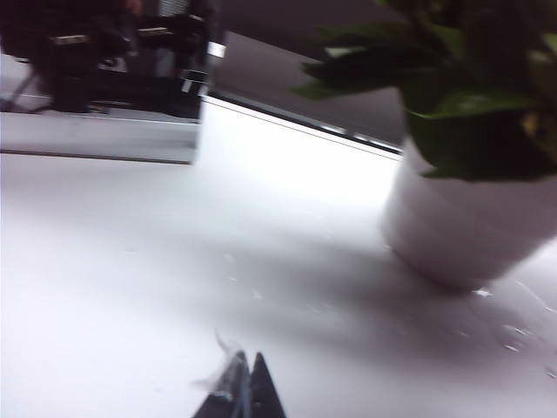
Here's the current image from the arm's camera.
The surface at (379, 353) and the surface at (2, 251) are 25cm apart.
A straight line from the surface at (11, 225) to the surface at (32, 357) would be 10cm long.
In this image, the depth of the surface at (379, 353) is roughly 26cm.
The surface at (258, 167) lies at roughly 40cm from the camera.
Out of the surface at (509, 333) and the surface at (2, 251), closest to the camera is the surface at (2, 251).
